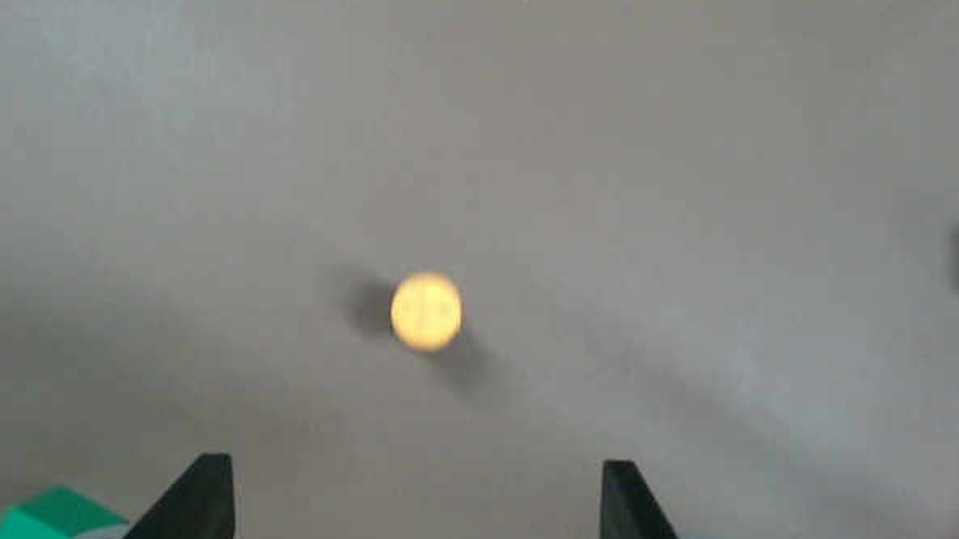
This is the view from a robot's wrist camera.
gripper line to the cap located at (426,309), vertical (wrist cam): 18mm up
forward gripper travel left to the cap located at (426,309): 181mm
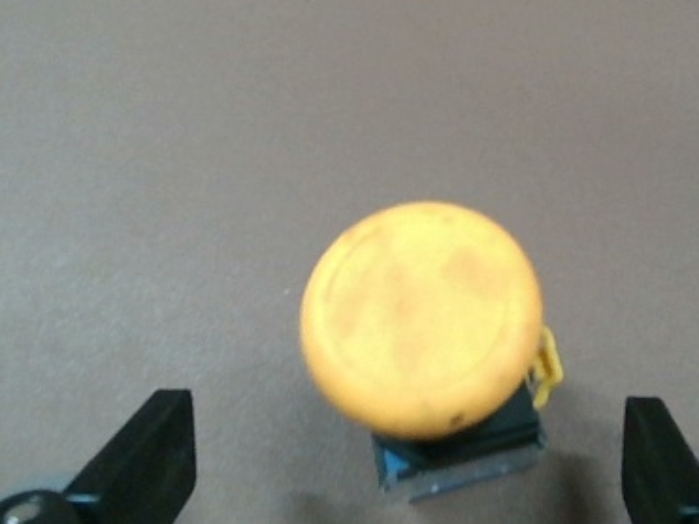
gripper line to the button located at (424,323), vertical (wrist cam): 43mm up
